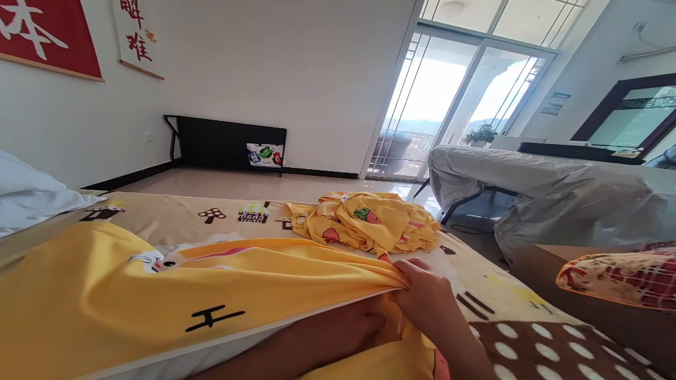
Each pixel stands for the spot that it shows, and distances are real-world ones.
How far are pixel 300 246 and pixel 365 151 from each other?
2.454m

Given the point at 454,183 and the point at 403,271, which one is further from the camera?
the point at 454,183

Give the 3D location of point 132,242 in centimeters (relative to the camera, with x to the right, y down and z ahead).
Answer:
(-34.3, 11.7, 30.2)

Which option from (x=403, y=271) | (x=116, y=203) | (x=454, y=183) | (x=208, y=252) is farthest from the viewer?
(x=454, y=183)

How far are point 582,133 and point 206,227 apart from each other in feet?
16.593

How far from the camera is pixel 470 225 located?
77.94 inches

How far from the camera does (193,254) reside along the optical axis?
0.334 metres

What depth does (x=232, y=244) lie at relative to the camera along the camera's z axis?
35.5cm

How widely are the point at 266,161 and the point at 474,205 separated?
7.209ft

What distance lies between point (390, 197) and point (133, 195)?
3.347 feet

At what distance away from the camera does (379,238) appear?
594mm

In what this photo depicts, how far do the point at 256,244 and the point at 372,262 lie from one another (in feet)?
0.674

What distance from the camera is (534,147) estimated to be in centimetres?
122.9

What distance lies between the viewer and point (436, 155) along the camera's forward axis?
1548 mm

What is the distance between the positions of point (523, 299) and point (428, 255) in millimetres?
210

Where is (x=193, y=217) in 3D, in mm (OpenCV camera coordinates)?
(-486, 123, 635)

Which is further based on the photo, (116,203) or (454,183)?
(454,183)

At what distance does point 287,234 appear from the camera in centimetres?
62.6

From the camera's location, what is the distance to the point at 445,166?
1.521 meters

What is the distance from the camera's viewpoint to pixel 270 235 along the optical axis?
61.1 cm

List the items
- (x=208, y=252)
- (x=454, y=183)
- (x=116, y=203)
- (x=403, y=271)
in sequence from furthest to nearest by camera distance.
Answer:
(x=454, y=183)
(x=116, y=203)
(x=208, y=252)
(x=403, y=271)

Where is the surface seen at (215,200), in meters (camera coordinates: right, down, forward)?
(-0.507, 0.059, 0.793)

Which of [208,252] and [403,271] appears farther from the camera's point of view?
[208,252]
